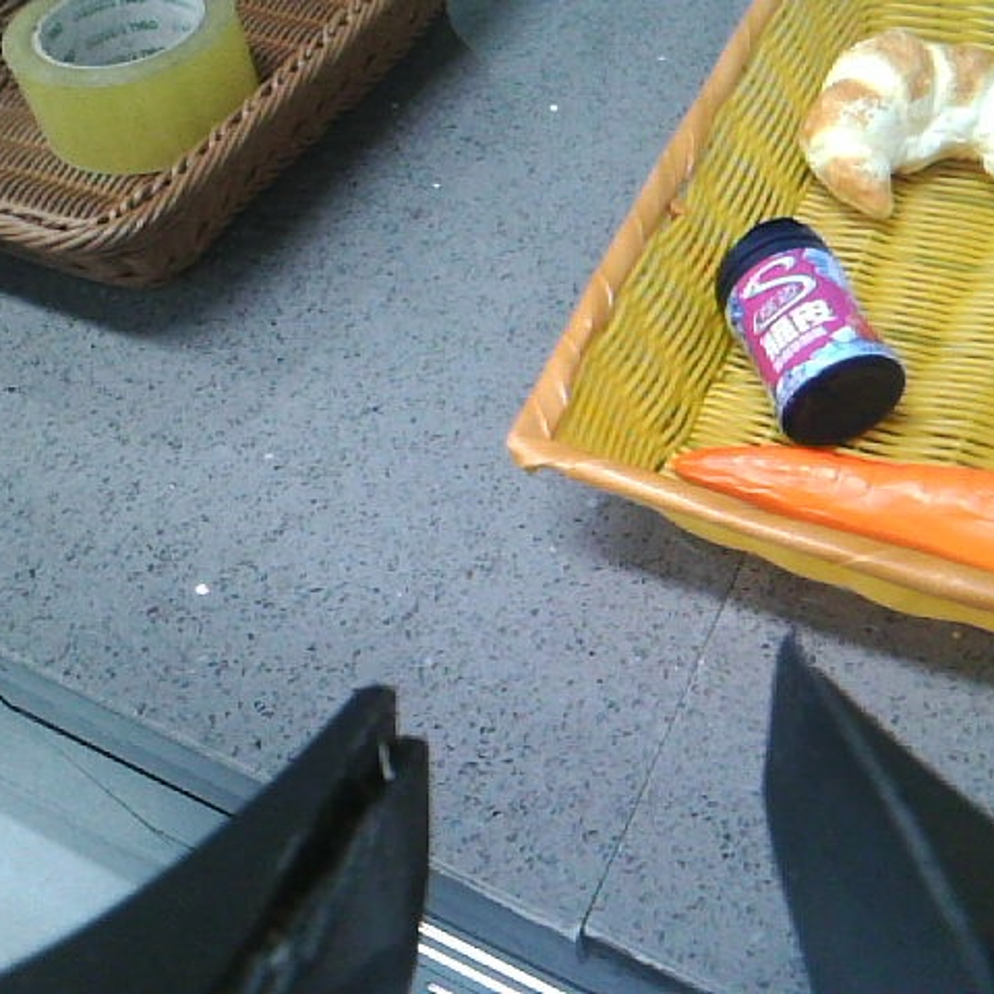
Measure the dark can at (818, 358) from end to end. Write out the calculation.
Physical size: about 8.6 cm
Edges: (743, 239), (863, 430)
Size in the image = sqrt((863 - 743)^2 + (430 - 239)^2) = 226 px
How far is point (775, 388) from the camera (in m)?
0.363
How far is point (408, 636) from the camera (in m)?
0.358
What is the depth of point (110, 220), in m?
0.401
